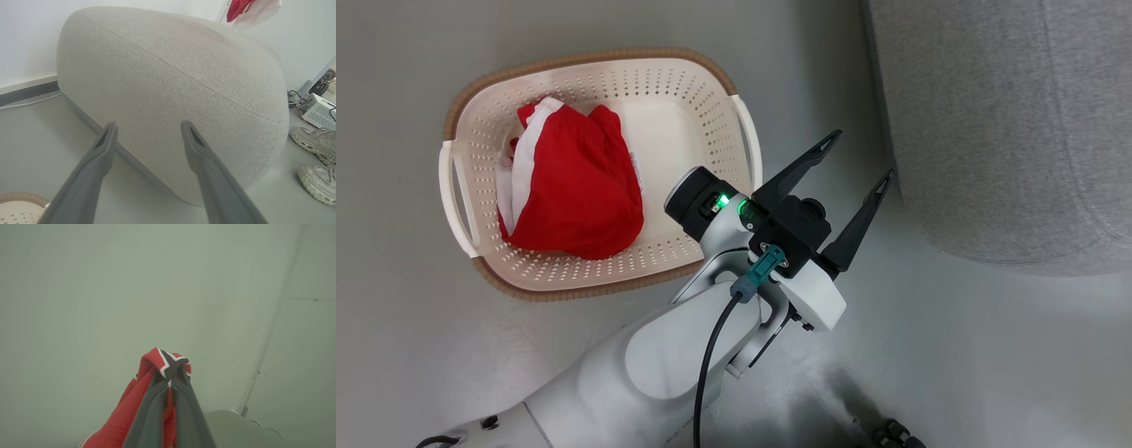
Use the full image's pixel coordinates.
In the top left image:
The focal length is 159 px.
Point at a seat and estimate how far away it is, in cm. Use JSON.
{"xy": [171, 88], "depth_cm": 26.9}
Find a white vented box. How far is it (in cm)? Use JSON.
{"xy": [327, 115], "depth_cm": 97.9}
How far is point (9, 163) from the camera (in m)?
0.38
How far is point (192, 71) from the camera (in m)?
0.27
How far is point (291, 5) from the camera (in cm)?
108.1
